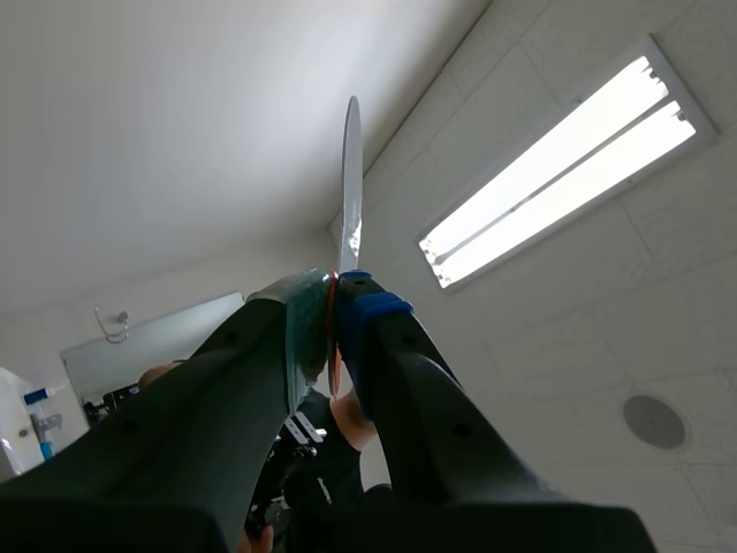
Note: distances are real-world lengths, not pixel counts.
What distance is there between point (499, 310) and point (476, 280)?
0.522ft

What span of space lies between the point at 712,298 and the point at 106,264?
222.5cm

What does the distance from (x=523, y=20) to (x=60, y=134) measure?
4.561 feet

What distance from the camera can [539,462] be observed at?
1911 millimetres

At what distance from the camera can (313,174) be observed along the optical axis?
2.110 meters

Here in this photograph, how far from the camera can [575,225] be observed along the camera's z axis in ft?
4.753

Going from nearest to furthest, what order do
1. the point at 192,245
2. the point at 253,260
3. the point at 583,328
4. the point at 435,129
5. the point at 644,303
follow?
1. the point at 644,303
2. the point at 583,328
3. the point at 435,129
4. the point at 192,245
5. the point at 253,260

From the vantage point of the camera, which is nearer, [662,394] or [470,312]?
[662,394]

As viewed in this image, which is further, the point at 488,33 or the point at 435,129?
the point at 435,129

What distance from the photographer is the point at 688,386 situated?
1.305m

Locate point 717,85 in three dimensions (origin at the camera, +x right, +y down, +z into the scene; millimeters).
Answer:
(795, -437, 1033)

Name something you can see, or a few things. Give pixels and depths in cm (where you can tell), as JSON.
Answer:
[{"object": "thin strip", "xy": [349, 173]}, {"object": "ceiling", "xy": [576, 345], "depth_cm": 158.4}]

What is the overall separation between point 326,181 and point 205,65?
1.044 meters

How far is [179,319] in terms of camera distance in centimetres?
236.1

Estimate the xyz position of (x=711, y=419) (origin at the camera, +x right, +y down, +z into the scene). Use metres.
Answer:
(0.965, 0.421, 1.279)

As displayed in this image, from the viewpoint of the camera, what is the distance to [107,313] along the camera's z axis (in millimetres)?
2211

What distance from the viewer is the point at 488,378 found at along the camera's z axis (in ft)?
6.635

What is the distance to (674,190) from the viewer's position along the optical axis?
1.176 m
